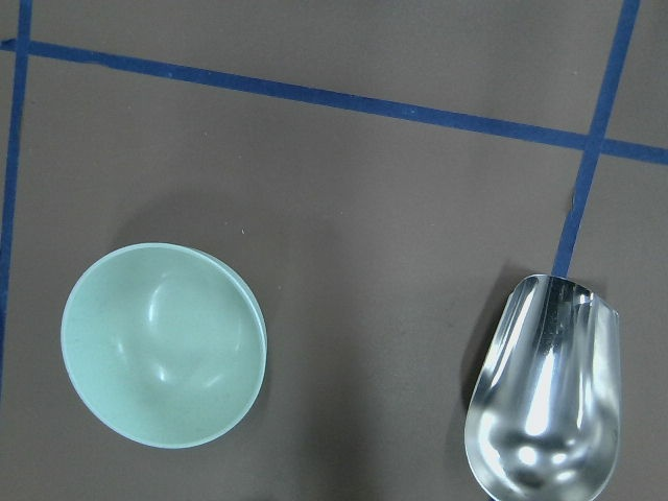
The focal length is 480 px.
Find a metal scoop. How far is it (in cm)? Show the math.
Pixel: (543, 401)
Edge pixels: (475, 387), (621, 387)
Apparent size = 621 - 475 = 146 px
Physical size ≈ 9.4 cm
Distance = focal length · physical size / apparent size = 480 · 9.4 / 146 = 30.9 cm
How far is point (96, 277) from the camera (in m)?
0.308
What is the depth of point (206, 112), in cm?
33.4
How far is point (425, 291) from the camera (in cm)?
33.4
